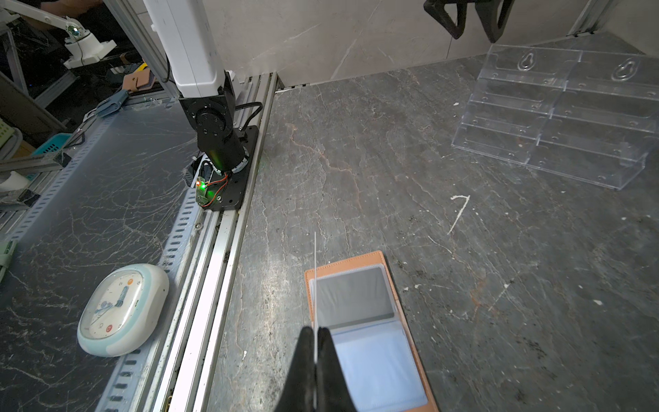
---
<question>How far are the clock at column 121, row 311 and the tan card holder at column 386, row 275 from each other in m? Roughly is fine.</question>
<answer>0.33</answer>
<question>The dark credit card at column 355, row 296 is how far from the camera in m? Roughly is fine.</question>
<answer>0.27</answer>
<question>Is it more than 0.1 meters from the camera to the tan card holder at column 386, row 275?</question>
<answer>Yes</answer>
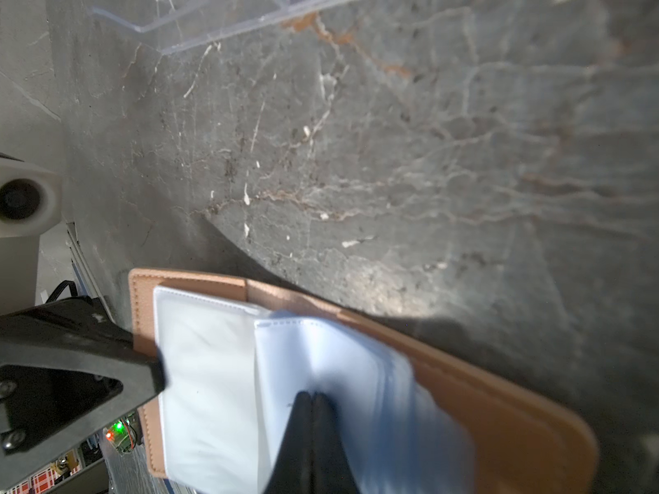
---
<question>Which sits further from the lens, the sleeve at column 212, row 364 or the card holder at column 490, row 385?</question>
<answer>sleeve</answer>
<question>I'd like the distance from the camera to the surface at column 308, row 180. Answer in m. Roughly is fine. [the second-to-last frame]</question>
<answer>0.40</answer>
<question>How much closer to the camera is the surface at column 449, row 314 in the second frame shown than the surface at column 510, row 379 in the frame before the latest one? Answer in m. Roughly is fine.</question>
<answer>0.15</answer>
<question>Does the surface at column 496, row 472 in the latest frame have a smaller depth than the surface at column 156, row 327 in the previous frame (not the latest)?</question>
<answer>Yes</answer>
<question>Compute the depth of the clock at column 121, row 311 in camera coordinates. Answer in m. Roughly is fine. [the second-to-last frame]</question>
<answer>0.28</answer>
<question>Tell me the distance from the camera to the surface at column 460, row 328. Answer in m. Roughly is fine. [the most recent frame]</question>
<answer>0.07</answer>
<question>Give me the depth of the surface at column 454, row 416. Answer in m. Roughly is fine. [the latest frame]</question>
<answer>0.07</answer>
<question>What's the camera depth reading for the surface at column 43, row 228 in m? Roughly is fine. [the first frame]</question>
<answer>0.45</answer>
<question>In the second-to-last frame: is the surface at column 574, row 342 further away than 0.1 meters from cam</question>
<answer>Yes</answer>
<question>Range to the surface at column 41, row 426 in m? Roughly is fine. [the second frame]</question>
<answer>0.12</answer>
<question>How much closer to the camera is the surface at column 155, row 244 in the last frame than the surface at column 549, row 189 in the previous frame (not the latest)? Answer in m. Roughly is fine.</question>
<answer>0.12</answer>
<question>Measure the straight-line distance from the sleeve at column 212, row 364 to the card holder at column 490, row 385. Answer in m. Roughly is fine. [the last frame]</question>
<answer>0.10</answer>
